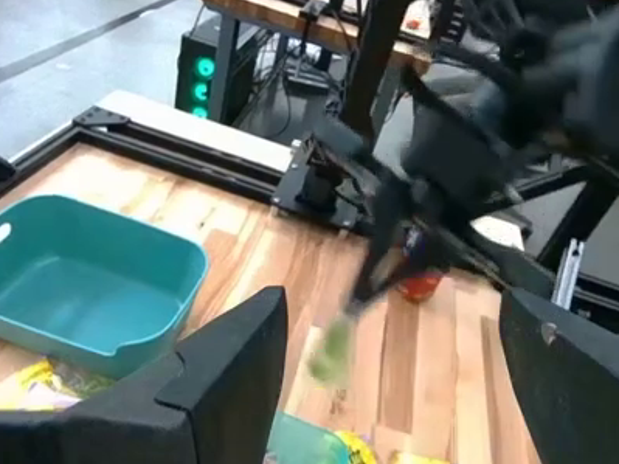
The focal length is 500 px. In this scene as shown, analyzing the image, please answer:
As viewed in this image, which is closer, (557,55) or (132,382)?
(132,382)

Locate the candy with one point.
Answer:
(328, 353)

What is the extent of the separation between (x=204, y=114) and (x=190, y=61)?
0.762 feet

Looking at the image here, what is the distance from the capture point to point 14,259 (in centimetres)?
54.4

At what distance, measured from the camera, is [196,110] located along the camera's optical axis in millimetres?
2332

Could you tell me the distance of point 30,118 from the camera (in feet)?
7.816

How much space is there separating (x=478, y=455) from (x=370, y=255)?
1.028ft

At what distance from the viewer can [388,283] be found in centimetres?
32.7

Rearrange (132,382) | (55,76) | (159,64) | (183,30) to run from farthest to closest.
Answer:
(183,30) → (159,64) → (55,76) → (132,382)

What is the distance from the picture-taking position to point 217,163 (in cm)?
80.3

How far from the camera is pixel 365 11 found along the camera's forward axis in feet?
1.954

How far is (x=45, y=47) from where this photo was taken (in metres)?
2.968

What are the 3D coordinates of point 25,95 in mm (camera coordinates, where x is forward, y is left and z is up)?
(2529, 1363, 660)

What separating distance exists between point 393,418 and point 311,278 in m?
0.210

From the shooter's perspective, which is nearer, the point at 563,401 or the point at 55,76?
the point at 563,401

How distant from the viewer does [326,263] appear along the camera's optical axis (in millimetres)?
692

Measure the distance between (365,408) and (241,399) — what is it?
0.480 metres

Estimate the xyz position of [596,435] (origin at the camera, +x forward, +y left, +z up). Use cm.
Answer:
(6.9, -4.2, -3.0)
